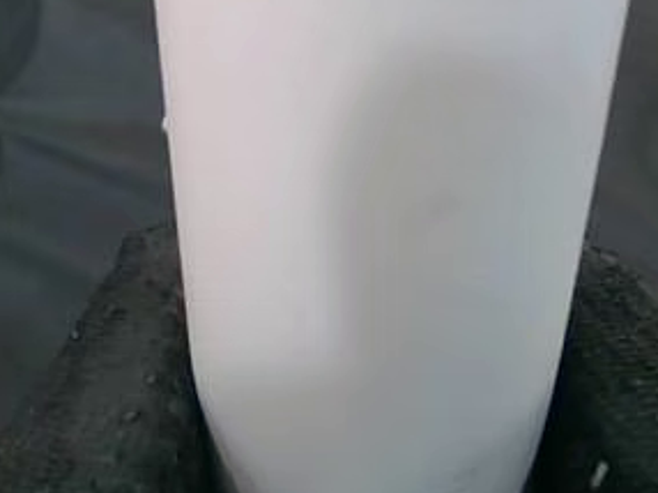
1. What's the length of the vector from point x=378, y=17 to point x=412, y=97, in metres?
0.005 metres
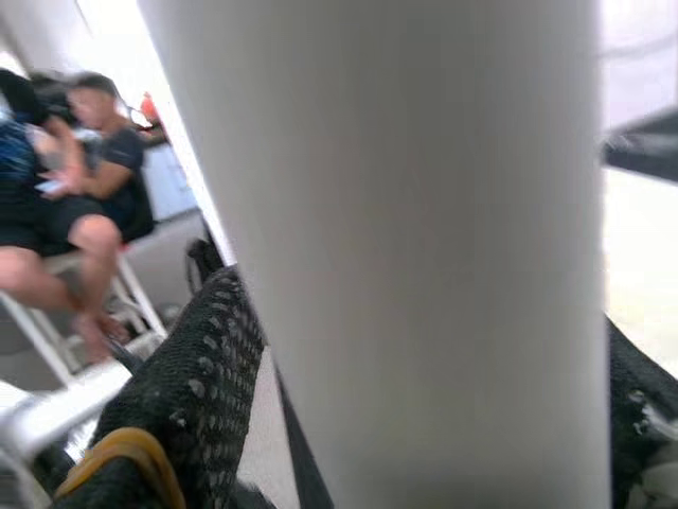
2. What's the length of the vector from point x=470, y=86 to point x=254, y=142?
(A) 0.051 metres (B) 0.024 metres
(B) 0.024 metres
